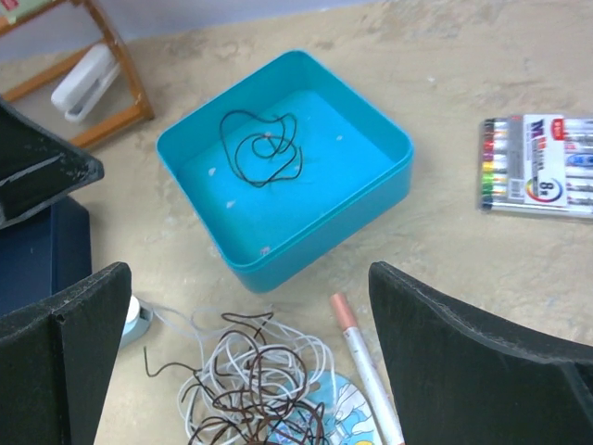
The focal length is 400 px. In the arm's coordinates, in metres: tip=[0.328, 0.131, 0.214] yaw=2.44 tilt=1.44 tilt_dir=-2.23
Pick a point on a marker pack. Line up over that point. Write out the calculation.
Marker pack: at (558, 159)
Where the gripper would land: (323, 373)
Error right in the picture: about 0.212 m
Error up in the picture: about 0.155 m
Picture right, in the arm's axes = (cos(yaw), sin(yaw)) = (cos(2.44), sin(2.44)) = (-0.764, 0.645)
Picture up, in the arm's axes = (-sin(yaw), cos(yaw)) = (-0.645, -0.764)
Move = error right * picture right + error up * picture up = 0.212 * (-0.764, 0.645) + 0.155 * (-0.645, -0.764) = (-0.262, 0.018) m
New position = tip + move = (0.328, 0.131) + (-0.262, 0.018) = (0.066, 0.149) m
Length of the move = sqrt((-0.262)^2 + 0.018^2) = 0.263 m
Lined up already (within 0.02 m)? 0.263 >= 0.02, so no
